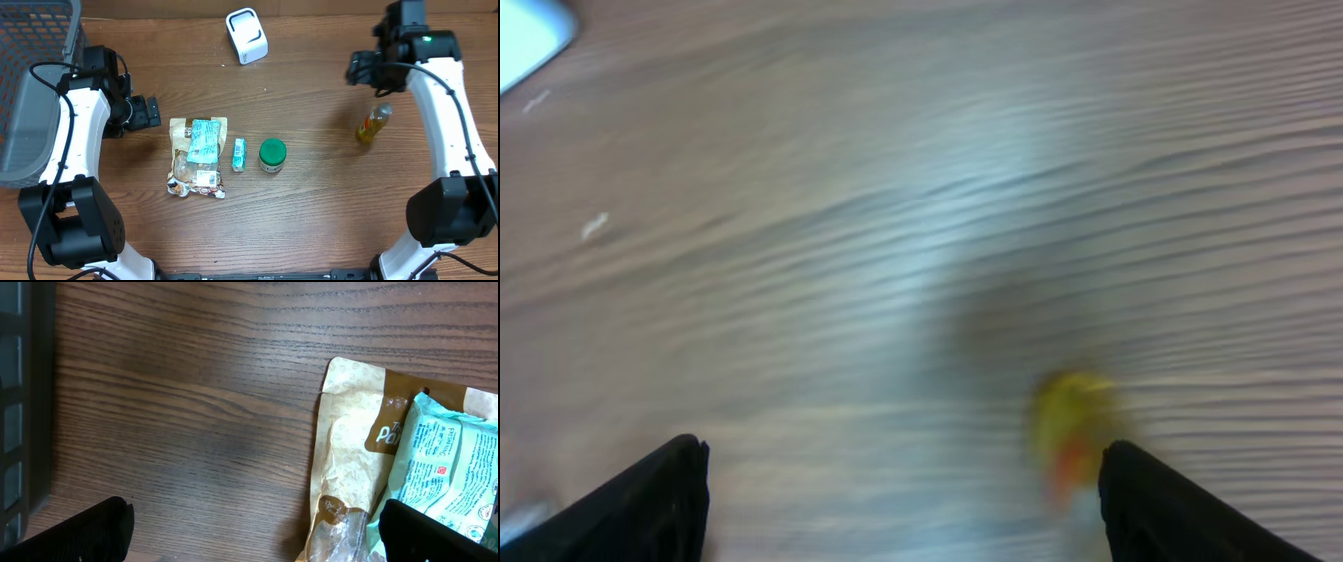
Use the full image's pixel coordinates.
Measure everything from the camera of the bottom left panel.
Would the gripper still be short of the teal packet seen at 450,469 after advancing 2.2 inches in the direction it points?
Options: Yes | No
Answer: Yes
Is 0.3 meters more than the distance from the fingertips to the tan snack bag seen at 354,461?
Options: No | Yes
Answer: Yes
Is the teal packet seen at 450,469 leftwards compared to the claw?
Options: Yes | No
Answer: No
